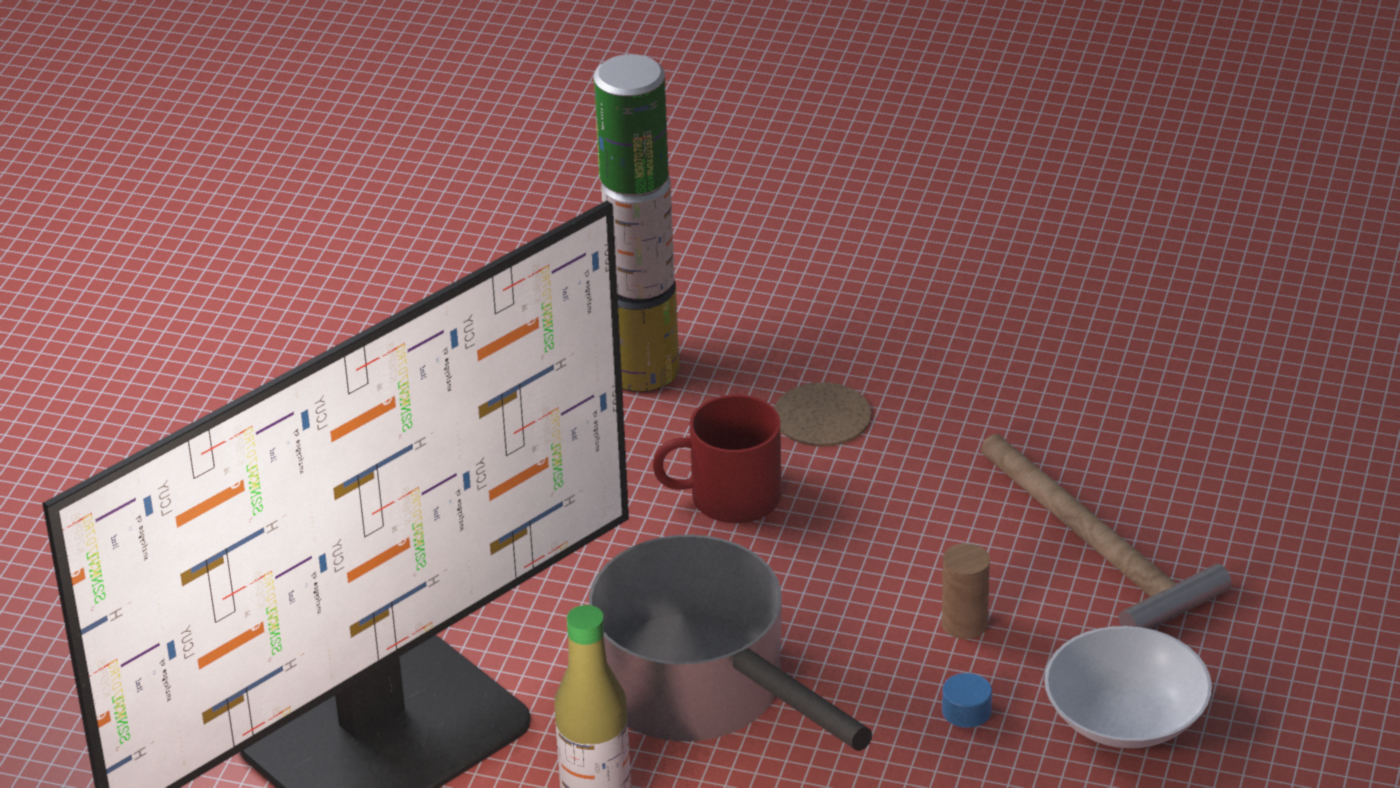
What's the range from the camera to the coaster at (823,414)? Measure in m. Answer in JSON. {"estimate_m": 3.51}
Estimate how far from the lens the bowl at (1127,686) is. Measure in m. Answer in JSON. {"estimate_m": 3.20}
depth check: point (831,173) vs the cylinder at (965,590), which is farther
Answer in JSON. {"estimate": "point (831,173)"}
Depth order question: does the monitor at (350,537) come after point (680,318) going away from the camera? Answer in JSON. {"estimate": false}
